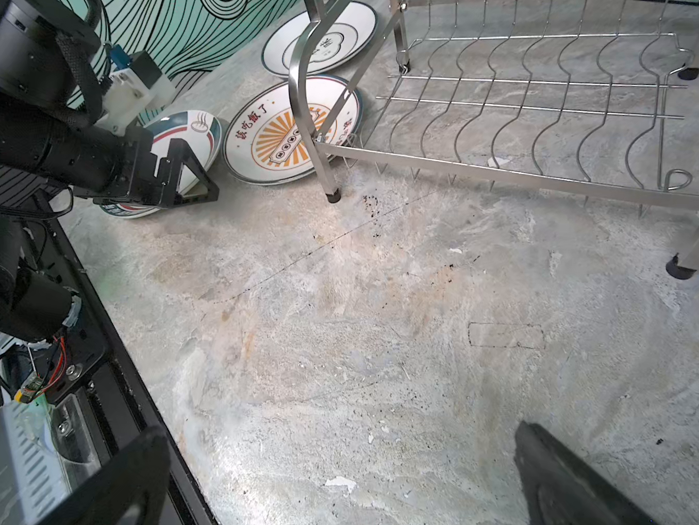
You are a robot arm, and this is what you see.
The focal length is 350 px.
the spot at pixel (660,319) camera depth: 26.2 centimetres.
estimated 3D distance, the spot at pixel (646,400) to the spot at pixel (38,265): 67.8 centimetres.
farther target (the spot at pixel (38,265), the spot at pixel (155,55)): The spot at pixel (155,55).
